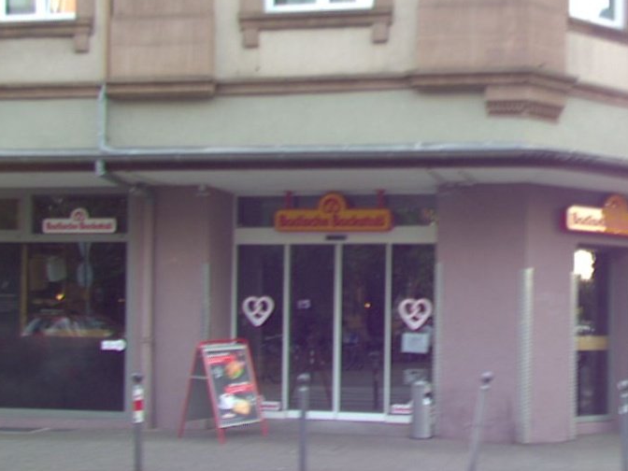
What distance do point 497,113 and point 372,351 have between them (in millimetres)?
5909

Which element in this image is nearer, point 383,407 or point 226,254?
point 226,254

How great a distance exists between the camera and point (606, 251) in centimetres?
1157

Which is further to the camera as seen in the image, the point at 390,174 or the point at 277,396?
the point at 277,396

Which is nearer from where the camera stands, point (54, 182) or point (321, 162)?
point (321, 162)

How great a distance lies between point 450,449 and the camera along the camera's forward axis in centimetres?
1004

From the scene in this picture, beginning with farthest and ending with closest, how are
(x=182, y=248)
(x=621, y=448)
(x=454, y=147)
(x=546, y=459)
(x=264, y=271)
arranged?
(x=264, y=271), (x=182, y=248), (x=454, y=147), (x=621, y=448), (x=546, y=459)

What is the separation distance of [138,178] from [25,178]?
1.33 meters

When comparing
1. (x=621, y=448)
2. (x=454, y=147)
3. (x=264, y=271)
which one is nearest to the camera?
(x=621, y=448)

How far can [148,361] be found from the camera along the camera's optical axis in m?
11.9

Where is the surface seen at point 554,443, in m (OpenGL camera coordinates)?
(2.75, -2.32, -10.33)

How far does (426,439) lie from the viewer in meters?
10.5

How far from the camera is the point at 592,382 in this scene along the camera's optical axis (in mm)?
11654

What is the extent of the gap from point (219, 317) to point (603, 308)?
16.2 ft

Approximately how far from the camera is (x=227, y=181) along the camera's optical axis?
38.3ft

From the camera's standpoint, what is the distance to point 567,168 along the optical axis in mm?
9603

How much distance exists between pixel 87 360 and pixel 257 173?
345 cm

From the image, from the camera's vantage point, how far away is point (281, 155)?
1032 cm

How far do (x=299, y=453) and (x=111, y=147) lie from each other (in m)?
4.82

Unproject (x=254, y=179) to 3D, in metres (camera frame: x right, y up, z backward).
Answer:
(-0.64, 0.63, -11.36)

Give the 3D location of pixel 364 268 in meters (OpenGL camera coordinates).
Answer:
(1.25, -0.77, -22.46)

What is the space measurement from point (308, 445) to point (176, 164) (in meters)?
3.36

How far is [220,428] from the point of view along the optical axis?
462 inches
